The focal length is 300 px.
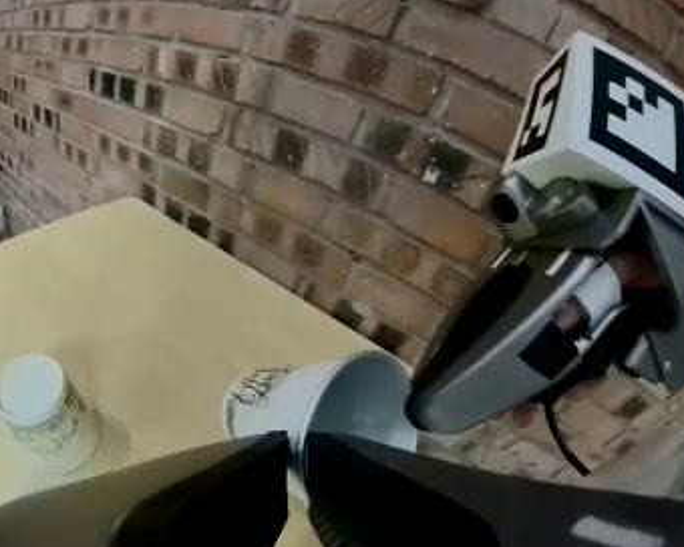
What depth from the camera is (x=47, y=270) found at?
0.965 ft

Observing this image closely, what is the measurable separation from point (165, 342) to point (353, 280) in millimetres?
255

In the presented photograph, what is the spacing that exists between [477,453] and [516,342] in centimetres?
51.3

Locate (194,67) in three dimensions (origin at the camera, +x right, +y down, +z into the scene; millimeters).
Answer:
(-197, -295, 350)

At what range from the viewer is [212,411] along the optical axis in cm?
26.9

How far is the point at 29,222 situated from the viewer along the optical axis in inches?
30.10

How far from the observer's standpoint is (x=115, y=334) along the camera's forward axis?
28.1 centimetres

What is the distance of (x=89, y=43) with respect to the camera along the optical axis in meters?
0.37

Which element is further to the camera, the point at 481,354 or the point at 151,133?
the point at 151,133

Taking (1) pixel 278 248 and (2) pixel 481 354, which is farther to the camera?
(1) pixel 278 248

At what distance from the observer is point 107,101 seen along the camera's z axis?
1.382ft

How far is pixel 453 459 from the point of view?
0.51 m

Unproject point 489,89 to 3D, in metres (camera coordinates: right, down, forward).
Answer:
(0.151, -0.182, 0.271)

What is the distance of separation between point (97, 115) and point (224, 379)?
571 mm

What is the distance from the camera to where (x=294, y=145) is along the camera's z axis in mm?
364

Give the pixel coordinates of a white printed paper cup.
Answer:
[292, 397]

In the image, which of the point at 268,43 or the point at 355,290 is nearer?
the point at 268,43

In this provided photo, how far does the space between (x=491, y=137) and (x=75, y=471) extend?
499mm
